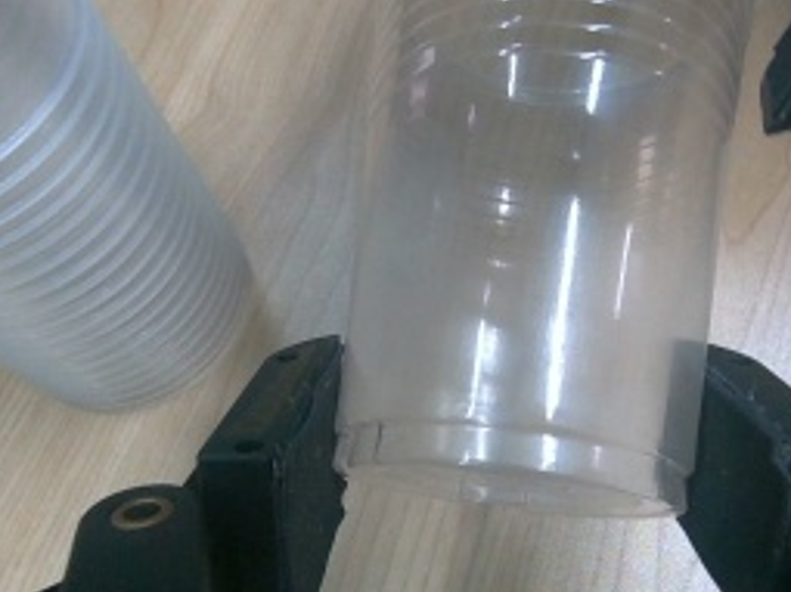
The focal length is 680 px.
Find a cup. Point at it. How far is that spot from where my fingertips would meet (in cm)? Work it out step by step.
Where the fingertips would meet: pixel (501, 414), depth ~ 11.4 cm
Cup: pixel (556, 100), depth ~ 7.8 cm
Forward = object depth - fingertip depth = 7.8 - 11.4 = -3.6 cm
Right of the fingertips ~ 0.4 cm
Down from the fingertips ~ -3.9 cm
Total distance = sqrt(forward**2 + right**2 + down**2) = sqrt((-3.6)**2 + 0.4**2 + (-3.9)**2) = 5.3 cm
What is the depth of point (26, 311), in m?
0.137
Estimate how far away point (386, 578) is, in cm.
16.5
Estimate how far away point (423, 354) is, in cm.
8.0
